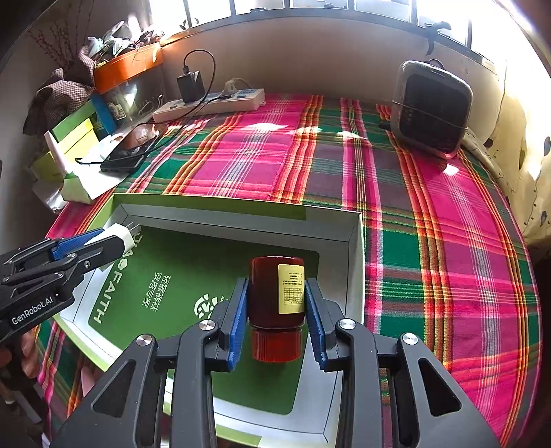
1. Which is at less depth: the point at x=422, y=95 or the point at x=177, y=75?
point at x=422, y=95
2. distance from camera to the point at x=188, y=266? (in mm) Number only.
159
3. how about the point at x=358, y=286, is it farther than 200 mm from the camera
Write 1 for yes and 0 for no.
0
